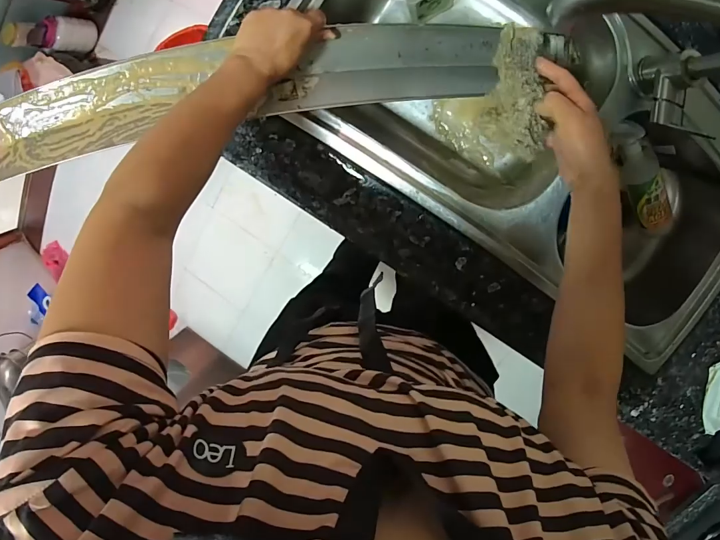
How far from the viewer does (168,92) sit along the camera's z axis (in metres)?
0.443

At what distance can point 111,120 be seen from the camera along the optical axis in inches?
16.58

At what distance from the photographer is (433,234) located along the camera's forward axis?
1.722 ft

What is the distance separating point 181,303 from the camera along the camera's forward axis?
5.370ft

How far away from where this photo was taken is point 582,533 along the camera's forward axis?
0.567 feet

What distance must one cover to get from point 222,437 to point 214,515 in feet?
0.168

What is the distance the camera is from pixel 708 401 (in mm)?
494

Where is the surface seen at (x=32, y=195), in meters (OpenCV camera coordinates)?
(-1.771, -0.376, 1.648)

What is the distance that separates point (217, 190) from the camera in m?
1.424

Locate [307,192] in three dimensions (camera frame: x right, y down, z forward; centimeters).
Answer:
(-6.9, -10.2, 53.0)

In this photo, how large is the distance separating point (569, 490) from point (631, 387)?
470 mm

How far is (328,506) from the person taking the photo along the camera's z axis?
0.189m

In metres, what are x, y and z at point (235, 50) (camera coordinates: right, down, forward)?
(-0.137, -0.240, 0.386)

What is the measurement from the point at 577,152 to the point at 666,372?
1.455ft

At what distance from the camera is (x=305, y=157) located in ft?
1.690
